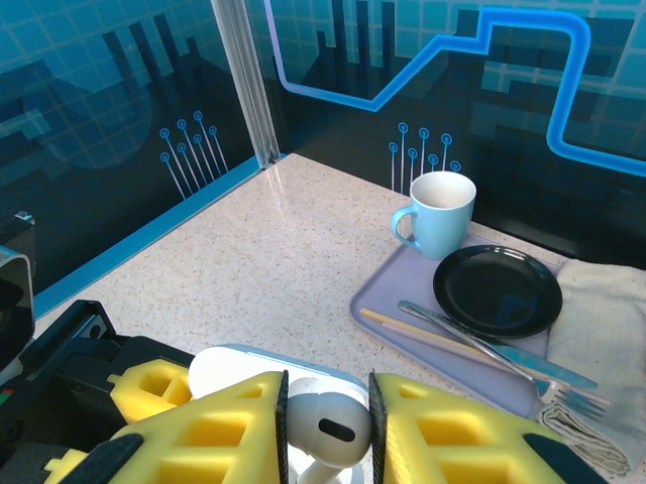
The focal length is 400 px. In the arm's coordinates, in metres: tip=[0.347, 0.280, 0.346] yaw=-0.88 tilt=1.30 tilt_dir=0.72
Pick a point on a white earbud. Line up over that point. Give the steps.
White earbud: at (324, 430)
Spot straight below the gripper: (330, 392)
Error right in the picture ≈ -0.001 m
Error up in the picture ≈ -0.009 m
Picture right, in the arm's axes = (cos(yaw), sin(yaw)) = (cos(-0.88), sin(-0.88)) = (0.637, -0.771)
Picture up, in the arm's axes = (-sin(yaw), cos(yaw)) = (0.771, 0.637)
Move = error right · picture right + error up · picture up = -0.001 · (0.637, -0.771) + (-0.009) · (0.771, 0.637) = (-0.008, -0.005) m
Goal = tip + move = (0.347, 0.280) + (-0.008, -0.005) = (0.339, 0.275) m
Length of the move = √((-0.008)² + (-0.005)²) = 0.009 m
Already lined up (within 0.02 m)? 0.009 < 0.02, so yes
